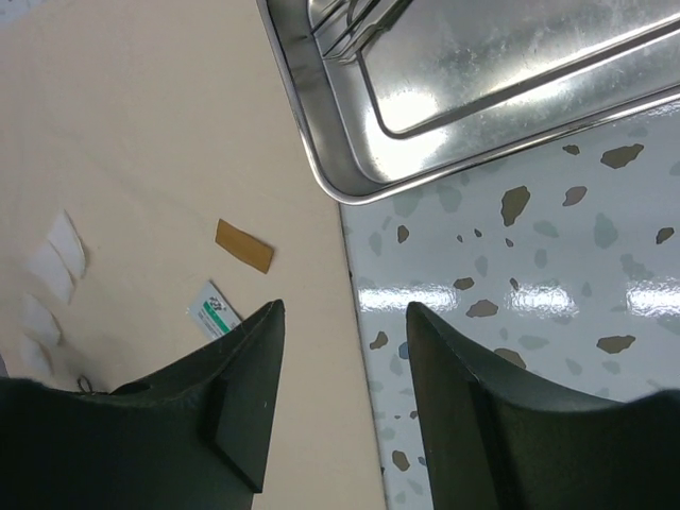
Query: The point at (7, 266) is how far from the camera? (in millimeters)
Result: The point at (7, 266) sits about 540 millimeters away.
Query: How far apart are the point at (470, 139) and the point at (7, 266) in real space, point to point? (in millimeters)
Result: 600 millimeters or so.
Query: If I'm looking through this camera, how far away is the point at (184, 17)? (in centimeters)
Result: Roughly 32 centimeters from the viewpoint.
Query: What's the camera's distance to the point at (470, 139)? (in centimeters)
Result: Maybe 25 centimeters.
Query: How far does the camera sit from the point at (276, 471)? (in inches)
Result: About 16 inches from the camera.
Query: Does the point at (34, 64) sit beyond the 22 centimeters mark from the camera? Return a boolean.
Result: True
